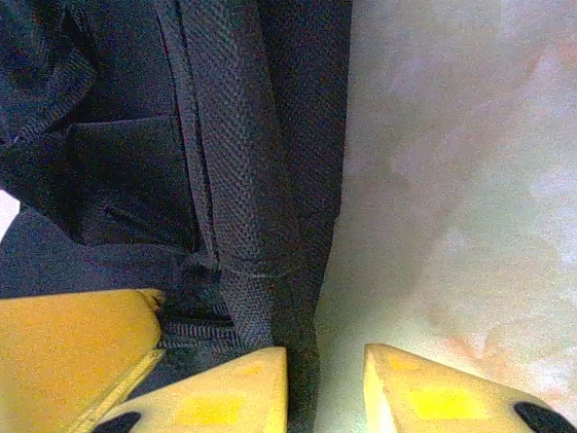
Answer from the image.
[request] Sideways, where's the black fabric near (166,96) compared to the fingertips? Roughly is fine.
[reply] left by 0.05 metres
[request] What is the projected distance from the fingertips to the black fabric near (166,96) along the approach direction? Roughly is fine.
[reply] 0.06 metres
